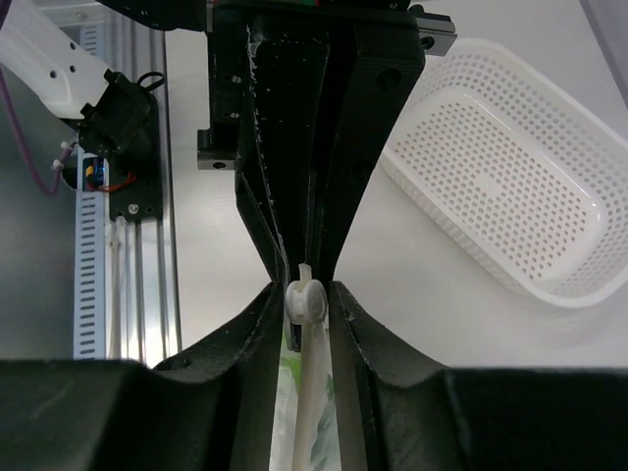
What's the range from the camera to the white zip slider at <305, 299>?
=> Depth: 14.4 centimetres.
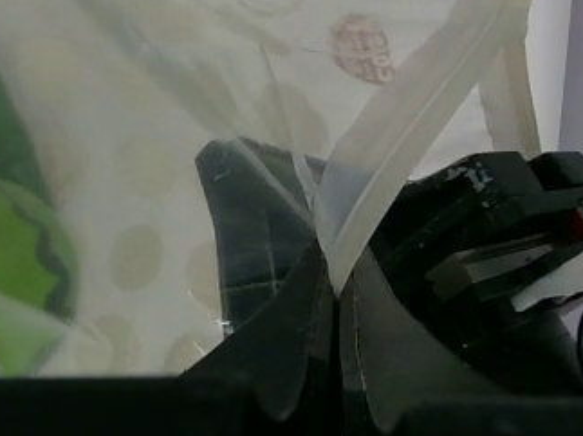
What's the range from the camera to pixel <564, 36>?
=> Depth: 72.0 centimetres.
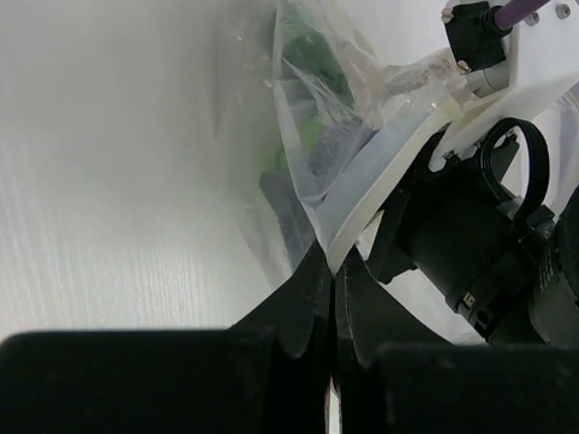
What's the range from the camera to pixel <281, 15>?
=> Depth: 30.4 centimetres.
